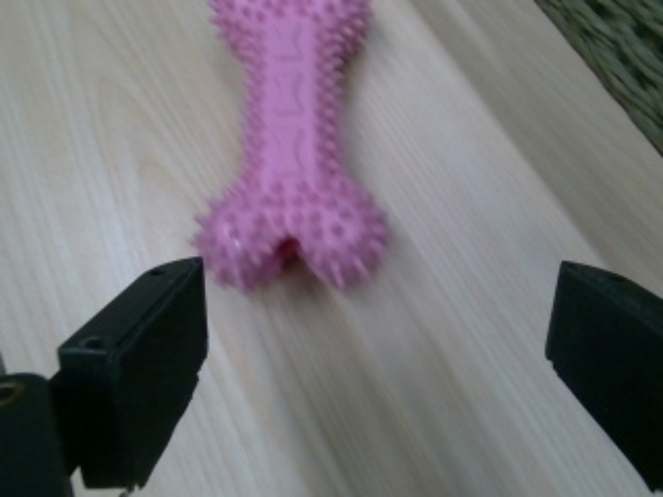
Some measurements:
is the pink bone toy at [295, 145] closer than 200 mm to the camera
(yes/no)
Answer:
Yes.
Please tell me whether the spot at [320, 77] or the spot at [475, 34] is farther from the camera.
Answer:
spot at [475, 34]
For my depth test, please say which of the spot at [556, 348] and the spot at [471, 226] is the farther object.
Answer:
spot at [471, 226]
